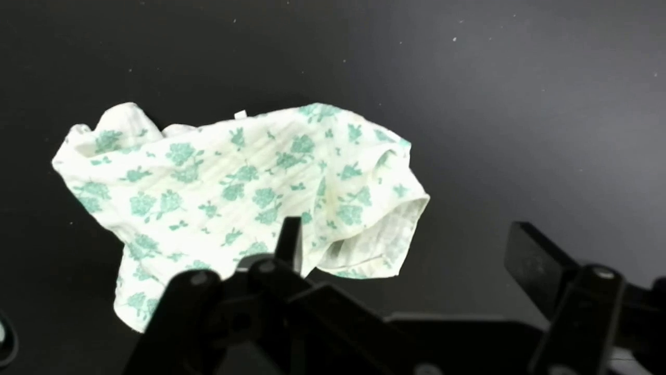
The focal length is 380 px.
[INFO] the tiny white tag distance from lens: 9.7 inches
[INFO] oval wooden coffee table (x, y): No oval wooden coffee table visible
